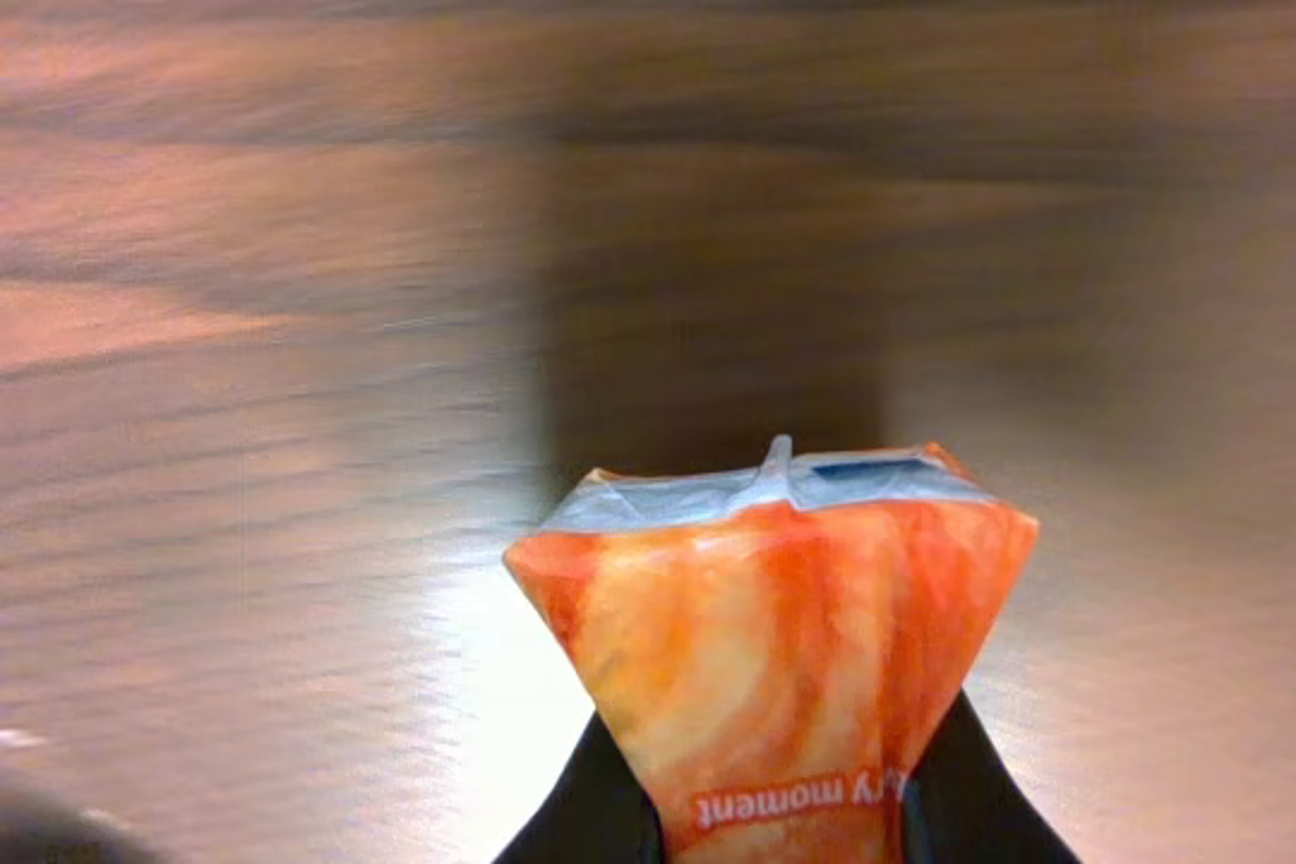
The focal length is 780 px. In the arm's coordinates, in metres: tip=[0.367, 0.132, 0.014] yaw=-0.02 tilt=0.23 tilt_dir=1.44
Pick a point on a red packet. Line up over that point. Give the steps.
Red packet: at (771, 598)
Going straight down, the gripper lands at: (756, 619)
Offset right in the image ≈ 0.000 m
Offset up in the image ≈ 0.026 m
Image right, in the arm's axes = (cos(yaw), sin(yaw)) = (cos(-0.02), sin(-0.02)) = (1.000, -0.020)
Image up, in the arm's axes = (-sin(yaw), cos(yaw)) = (0.020, 1.000)
Move = offset right × image right + offset up × image up = 0.000 × (1.000, -0.020) + 0.026 × (0.020, 1.000) = (0.001, 0.026) m
Target = tip + move = (0.367, 0.132) + (0.001, 0.026) = (0.368, 0.158) m
Distance to move = √(0.001² + 0.026²) = 0.026 m
Lined up before the move (within 0.02 m)? 0.026 ≥ 0.02, so no
